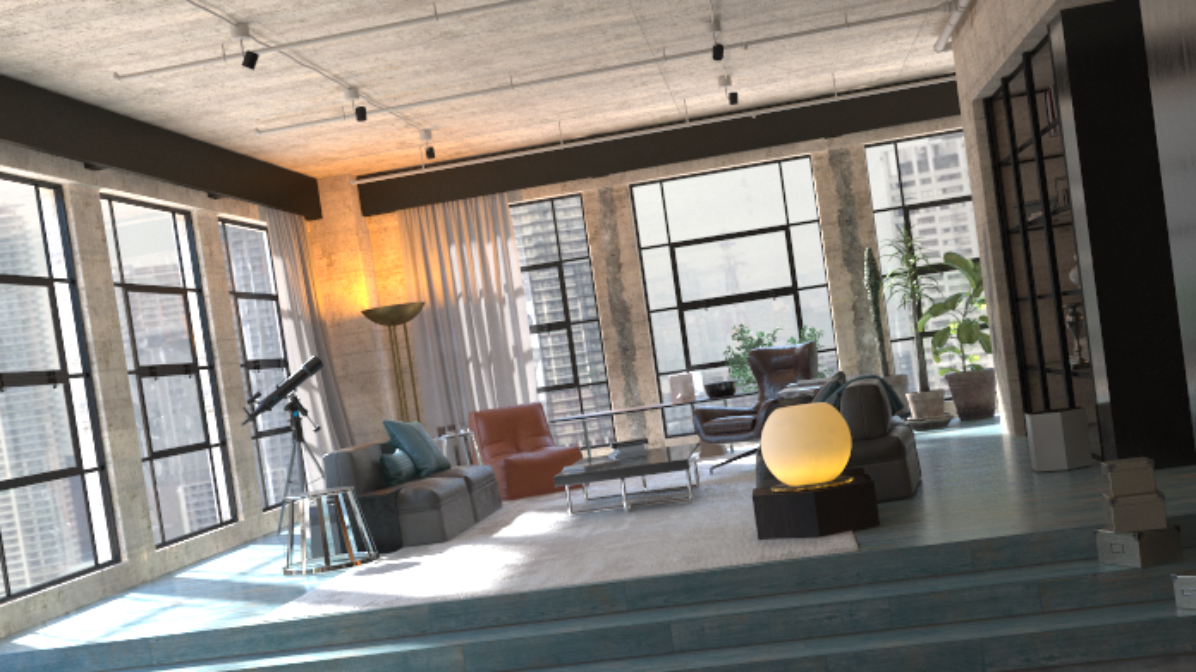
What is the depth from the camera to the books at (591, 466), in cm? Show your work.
Opposite edges: (563, 470), (619, 464)
Physical size across the view ≈ 39.0 cm
Size in pixels = √((619 − 563)² + (470 − 464)²) = 56 px
Focal length ≈ 1520 px
Depth = focal length × physical size ÷ size in pixels = 1520 × 39.0 ÷ 56 = 1058.6 cm
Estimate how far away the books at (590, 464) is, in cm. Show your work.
Opposite edges: (567, 470), (619, 464)
Physical size across the view ≈ 35.8 cm
Size in pixels = √((619 − 567)² + (470 − 464)²) = 52 px
Depth = focal length × physical size ÷ size in pixels = 1520 × 35.8 ÷ 52 = 1046.5 cm
